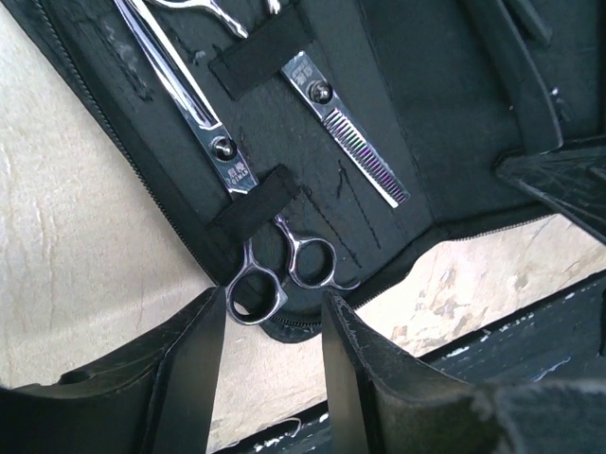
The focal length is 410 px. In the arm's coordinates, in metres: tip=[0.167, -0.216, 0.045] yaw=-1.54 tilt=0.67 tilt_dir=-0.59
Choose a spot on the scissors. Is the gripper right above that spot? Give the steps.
Scissors: at (222, 146)
Going straight down, the gripper lands at: (247, 269)
Offset right in the picture: about -0.008 m
Offset up in the picture: about 0.051 m
Picture right, in the arm's axes = (cos(yaw), sin(yaw)) = (cos(-1.54), sin(-1.54)) = (0.031, -1.000)
Picture up, in the arm's axes = (-sin(yaw), cos(yaw)) = (1.000, 0.031)
Move = offset right * picture right + offset up * picture up = -0.008 * (0.031, -1.000) + 0.051 * (1.000, 0.031) = (0.051, 0.010) m
Target = tip + move = (0.167, -0.216) + (0.051, 0.010) = (0.218, -0.206) m
Distance to move = sqrt(0.051^2 + 0.010^2) = 0.052 m
Lined up (within 0.02 m)? 0.052 >= 0.02, so no
